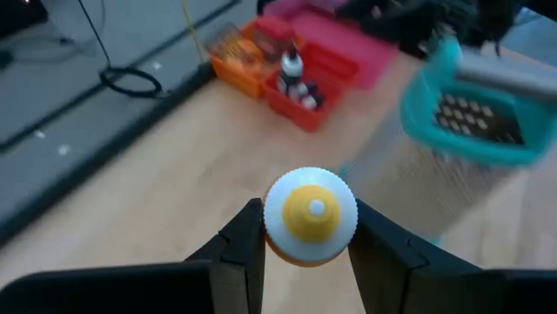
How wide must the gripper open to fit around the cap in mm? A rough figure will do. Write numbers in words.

Twenty-eight millimetres.

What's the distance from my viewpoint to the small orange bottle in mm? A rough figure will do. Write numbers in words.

Seventy-five millimetres.

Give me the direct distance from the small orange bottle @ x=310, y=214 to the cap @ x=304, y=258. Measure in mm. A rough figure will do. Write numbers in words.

Fourteen millimetres.

